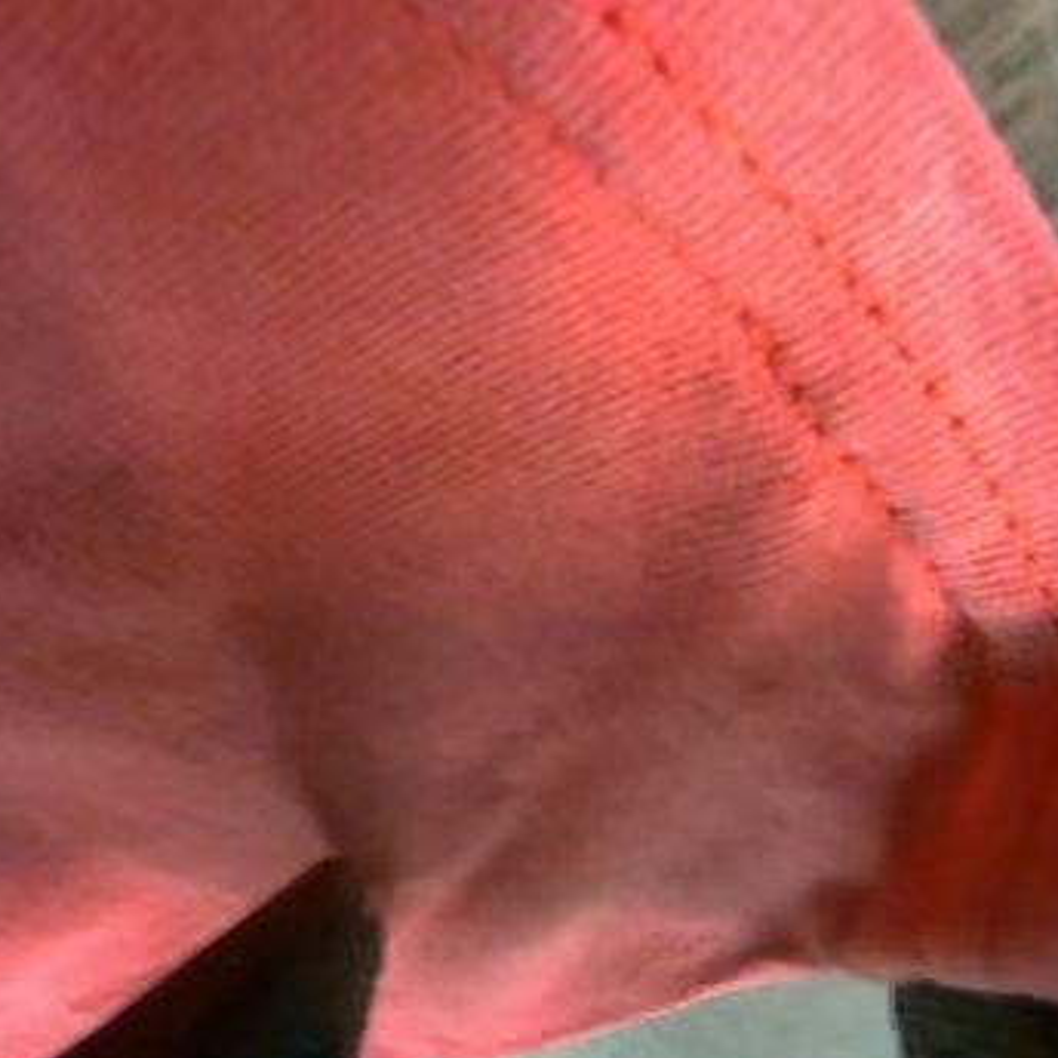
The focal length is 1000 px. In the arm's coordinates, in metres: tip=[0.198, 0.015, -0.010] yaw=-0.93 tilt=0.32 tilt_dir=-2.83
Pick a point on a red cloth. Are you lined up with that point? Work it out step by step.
Red cloth: pixel (410, 447)
Spot straight below the gripper: (631, 890)
Error right in the picture ≈ -0.015 m
Error up in the picture ≈ 0.051 m
Picture right, in the arm's axes = (cos(yaw), sin(yaw)) = (cos(-0.93), sin(-0.93)) = (0.598, -0.802)
Picture up, in the arm's axes = (-sin(yaw), cos(yaw)) = (0.802, 0.598)
Move = error right × picture right + error up × picture up = -0.015 × (0.598, -0.802) + 0.051 × (0.802, 0.598) = (0.032, 0.043) m
Goal = tip + move = (0.198, 0.015) + (0.032, 0.043) = (0.230, 0.058) m
Length of the move = √(0.032² + 0.043²) = 0.054 m
Lined up (within 0.02 m)? 0.054 ≥ 0.02, so no
